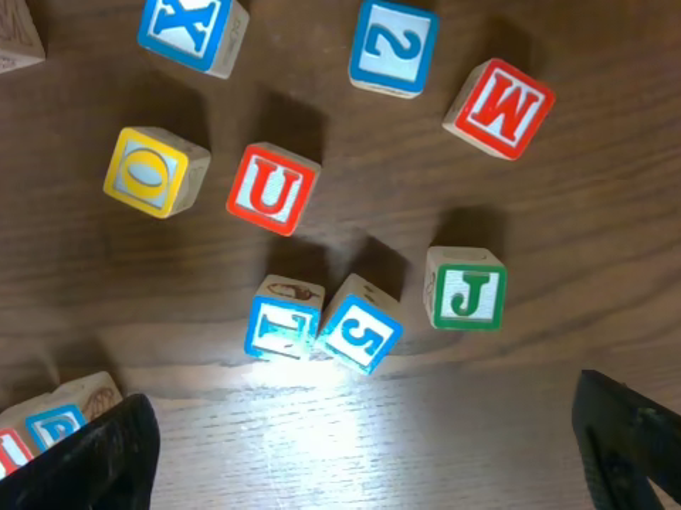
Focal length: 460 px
Operator: Is the gripper's horizontal pixel coordinate smaller or larger than the blue cube @ column 192, row 30's, when x is measured from the right edge of the camera image?
Robot: smaller
Operator: If columns are counted from the image's left edge, is the blue block @ column 362, row 333's column number minus the blue cube @ column 192, row 30's negative or positive?
Robot: positive
Operator: If you index the photo as a matrix with rows counted from the top, does the blue cube @ column 192, row 30 sit in a later row than the blue block @ column 362, row 333?
Robot: no
